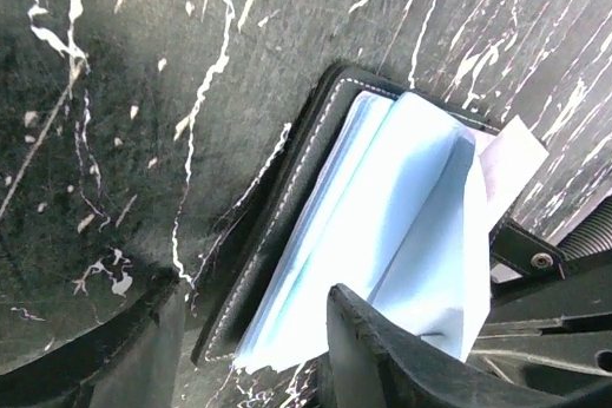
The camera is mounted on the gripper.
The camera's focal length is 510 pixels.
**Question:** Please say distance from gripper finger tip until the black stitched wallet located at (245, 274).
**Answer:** 1.3 centimetres.

